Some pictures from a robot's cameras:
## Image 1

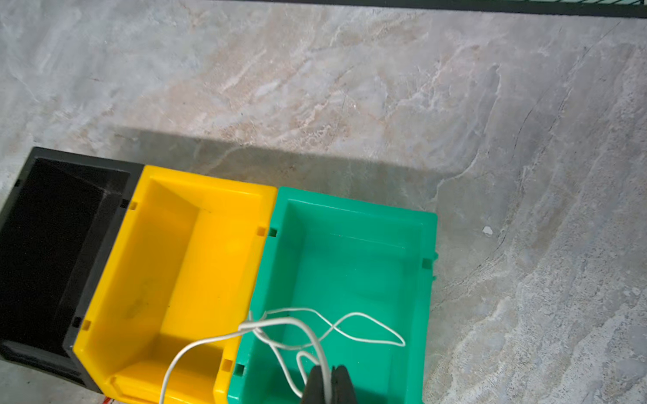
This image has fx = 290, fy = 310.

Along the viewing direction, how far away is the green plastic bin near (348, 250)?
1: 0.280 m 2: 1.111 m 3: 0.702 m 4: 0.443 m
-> 1: 0.280 m
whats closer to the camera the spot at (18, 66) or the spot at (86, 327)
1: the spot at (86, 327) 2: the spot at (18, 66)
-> 1: the spot at (86, 327)
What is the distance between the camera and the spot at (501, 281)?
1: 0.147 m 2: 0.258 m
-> 2: 0.258 m
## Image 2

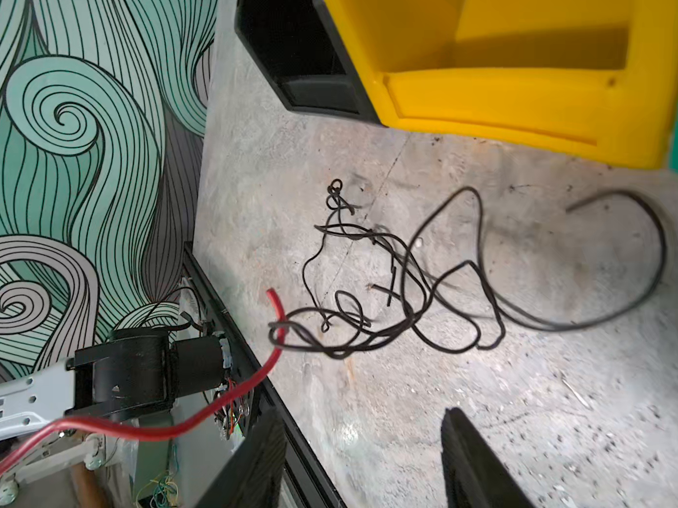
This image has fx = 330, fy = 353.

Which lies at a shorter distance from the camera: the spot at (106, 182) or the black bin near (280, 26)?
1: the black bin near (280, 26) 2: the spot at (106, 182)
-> 1: the black bin near (280, 26)
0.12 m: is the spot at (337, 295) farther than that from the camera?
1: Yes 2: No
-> 1: Yes
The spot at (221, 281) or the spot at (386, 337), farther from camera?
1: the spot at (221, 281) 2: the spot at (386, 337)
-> 1: the spot at (221, 281)
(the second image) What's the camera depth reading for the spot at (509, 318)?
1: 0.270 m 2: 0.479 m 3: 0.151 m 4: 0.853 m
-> 3: 0.151 m
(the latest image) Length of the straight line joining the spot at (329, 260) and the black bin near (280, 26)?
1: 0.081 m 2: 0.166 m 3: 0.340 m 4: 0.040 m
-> 2: 0.166 m
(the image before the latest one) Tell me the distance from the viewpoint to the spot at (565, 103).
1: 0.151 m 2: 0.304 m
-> 2: 0.304 m
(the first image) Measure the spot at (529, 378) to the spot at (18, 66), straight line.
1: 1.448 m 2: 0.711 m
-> 2: 0.711 m
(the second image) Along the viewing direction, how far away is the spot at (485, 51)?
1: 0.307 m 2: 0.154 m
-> 2: 0.154 m
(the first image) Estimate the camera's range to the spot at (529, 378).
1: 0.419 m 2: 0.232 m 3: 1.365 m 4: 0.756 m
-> 2: 0.232 m
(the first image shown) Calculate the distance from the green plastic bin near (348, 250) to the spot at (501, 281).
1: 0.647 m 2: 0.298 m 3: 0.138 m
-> 3: 0.138 m
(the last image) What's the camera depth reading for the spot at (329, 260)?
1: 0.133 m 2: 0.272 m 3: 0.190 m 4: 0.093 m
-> 2: 0.272 m
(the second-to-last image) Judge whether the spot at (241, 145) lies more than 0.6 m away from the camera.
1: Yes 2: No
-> 2: No
